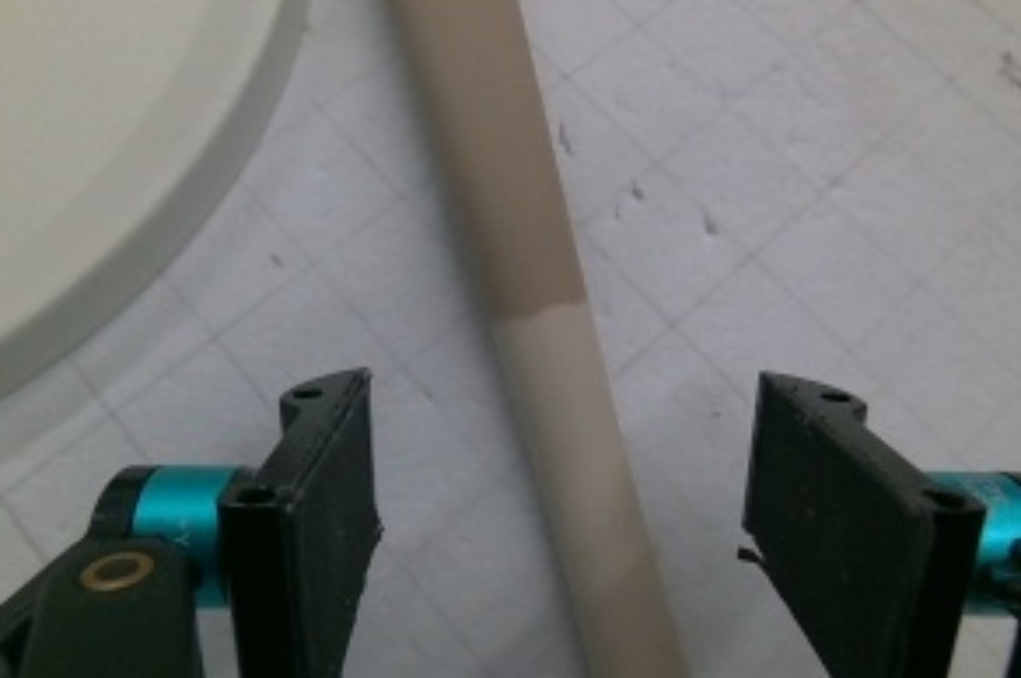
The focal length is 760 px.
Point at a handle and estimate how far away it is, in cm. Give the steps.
Pixel: (571, 407)
Edge pixels: (507, 405), (605, 379)
Size in pixels = √((605 - 507)² + (405 - 379)²) = 101 px
Actual size ≈ 1.6 cm
Distance = focal length × actual size / size in pixels = 760 × 1.6 / 101 = 12.0 cm
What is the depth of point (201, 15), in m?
0.128
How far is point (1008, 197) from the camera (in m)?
0.140
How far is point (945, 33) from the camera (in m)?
0.149
